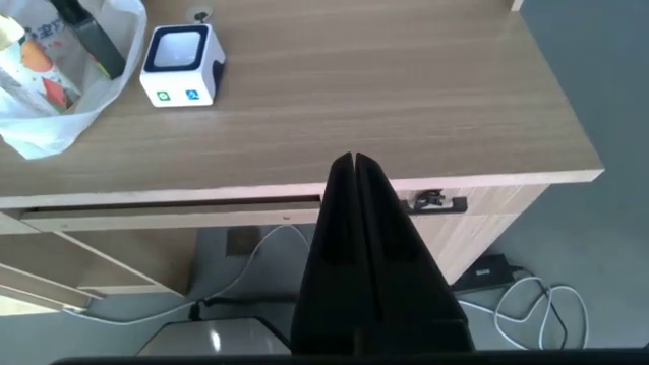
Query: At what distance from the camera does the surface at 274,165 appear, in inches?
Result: Somewhere near 17.3 in.
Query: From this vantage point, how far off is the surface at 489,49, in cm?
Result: Roughly 54.4 cm.
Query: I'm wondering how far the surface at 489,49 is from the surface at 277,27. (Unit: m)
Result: Estimated: 0.371 m.
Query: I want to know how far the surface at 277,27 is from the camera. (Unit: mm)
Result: I'd say 605 mm.
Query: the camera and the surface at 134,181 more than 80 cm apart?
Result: no
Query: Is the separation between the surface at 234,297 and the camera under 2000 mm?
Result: yes
